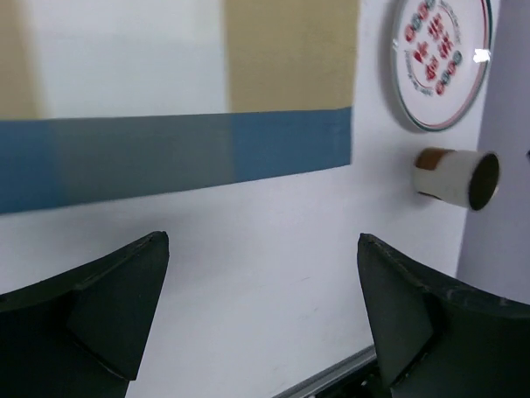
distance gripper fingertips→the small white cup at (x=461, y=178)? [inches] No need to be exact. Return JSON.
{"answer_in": 14}
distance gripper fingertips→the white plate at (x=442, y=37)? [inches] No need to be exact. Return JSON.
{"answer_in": 17}
